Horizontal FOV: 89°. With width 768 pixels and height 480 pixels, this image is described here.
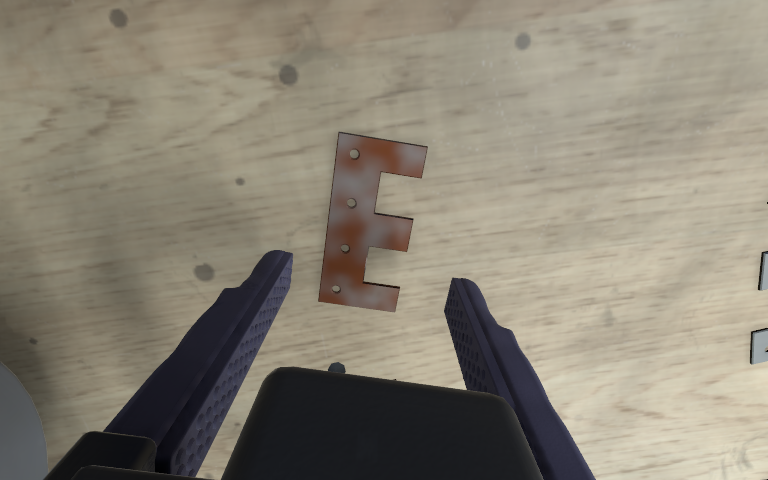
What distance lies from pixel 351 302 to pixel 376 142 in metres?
0.095

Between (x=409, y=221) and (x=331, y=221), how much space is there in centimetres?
4.3

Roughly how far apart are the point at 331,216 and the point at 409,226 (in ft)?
0.143

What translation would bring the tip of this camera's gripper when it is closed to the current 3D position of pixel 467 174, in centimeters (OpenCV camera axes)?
(5.1, -5.3, 4.4)

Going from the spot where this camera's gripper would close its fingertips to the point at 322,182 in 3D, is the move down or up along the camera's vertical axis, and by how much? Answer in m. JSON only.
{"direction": "up", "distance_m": 0.049}

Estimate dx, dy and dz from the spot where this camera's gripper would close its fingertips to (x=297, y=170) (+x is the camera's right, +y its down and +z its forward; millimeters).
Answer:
(-41, -55, 42)

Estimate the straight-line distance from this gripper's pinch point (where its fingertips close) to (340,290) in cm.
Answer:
6.9

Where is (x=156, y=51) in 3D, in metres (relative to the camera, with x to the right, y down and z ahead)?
(-0.110, -0.091, 0.190)

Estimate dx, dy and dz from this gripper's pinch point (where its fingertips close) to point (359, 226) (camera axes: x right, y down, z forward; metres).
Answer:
(-0.008, -0.026, 0.051)

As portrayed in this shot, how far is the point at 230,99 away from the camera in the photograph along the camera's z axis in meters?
0.197

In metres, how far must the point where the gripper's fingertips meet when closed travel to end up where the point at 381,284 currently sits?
0.065

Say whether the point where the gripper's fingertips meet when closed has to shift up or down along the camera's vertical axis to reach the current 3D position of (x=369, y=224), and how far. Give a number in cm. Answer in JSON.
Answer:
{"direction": "up", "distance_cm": 2.7}

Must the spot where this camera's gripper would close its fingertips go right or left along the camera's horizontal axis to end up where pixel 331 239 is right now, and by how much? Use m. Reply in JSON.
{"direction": "left", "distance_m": 0.024}

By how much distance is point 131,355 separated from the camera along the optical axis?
9.82 inches

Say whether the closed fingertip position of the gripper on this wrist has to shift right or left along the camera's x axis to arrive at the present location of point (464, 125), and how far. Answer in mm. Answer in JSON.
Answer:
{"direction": "right", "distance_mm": 47}

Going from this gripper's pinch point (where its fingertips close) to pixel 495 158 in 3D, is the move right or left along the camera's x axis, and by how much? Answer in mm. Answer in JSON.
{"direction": "right", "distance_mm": 65}

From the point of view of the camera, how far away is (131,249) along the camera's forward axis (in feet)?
0.737

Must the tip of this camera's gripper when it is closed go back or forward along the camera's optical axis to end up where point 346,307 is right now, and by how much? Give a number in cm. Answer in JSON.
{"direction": "forward", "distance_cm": 7.1}

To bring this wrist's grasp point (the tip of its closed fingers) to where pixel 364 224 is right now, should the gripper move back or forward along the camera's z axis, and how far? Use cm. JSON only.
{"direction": "forward", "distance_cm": 5.1}

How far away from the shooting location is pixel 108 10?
18.4cm
